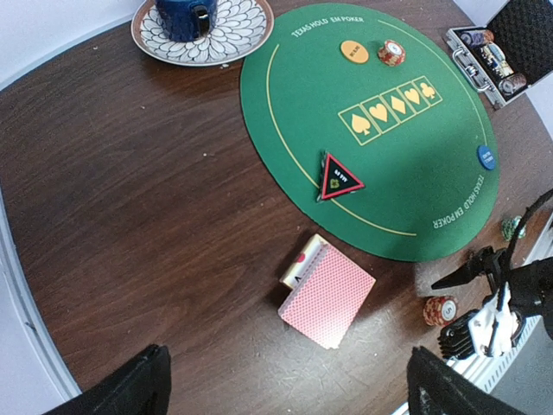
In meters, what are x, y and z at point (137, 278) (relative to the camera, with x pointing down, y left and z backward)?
(0.068, 0.159, -0.285)

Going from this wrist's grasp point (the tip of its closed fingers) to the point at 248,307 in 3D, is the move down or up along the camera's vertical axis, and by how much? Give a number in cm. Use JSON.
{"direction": "down", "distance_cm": 4.6}

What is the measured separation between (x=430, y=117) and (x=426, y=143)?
60mm

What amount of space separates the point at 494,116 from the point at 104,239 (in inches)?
28.38

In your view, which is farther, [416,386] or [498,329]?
[498,329]

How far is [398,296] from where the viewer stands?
345 millimetres

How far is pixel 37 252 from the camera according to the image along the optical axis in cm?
26.1

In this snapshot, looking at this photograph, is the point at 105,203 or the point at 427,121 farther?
the point at 427,121

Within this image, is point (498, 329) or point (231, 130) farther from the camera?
point (231, 130)

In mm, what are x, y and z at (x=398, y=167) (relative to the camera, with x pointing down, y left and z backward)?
(-69, -162, -385)

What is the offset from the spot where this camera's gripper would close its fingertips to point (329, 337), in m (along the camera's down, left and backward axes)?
(0.072, -0.046, -0.188)

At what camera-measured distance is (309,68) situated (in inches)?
15.39

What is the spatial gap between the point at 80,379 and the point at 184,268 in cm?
19.1

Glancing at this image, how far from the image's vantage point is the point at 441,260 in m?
0.371

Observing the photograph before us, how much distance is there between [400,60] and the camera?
1.369 ft

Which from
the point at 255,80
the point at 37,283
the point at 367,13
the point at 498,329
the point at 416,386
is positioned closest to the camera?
the point at 416,386

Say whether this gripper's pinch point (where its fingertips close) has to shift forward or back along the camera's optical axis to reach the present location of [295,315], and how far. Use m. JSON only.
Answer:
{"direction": "forward", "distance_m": 0.186}

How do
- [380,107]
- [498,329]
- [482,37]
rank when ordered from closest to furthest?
1. [498,329]
2. [380,107]
3. [482,37]

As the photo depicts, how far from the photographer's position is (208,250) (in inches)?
12.18

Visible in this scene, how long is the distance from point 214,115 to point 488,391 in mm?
599

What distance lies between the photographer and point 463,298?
14.46 inches

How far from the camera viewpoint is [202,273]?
30.2 cm

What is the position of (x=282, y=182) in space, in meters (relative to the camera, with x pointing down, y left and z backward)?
(-0.039, 0.001, -0.342)

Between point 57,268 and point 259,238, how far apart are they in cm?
24.6

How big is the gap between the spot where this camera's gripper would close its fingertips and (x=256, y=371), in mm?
232

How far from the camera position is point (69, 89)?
1.013ft

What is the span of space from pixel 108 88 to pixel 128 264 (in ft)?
0.785
